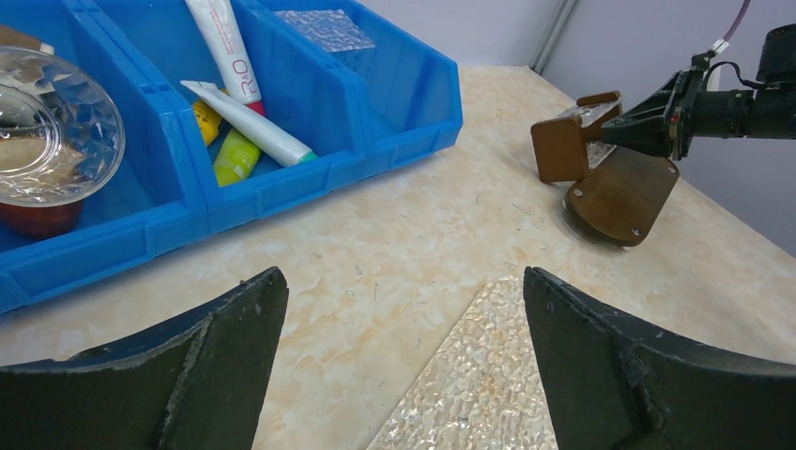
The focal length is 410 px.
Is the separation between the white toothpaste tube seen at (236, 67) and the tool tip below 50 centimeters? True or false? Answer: true
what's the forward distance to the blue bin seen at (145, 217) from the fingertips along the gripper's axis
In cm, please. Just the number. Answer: 9.3
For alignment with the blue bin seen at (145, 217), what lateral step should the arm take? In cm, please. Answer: left 17.2
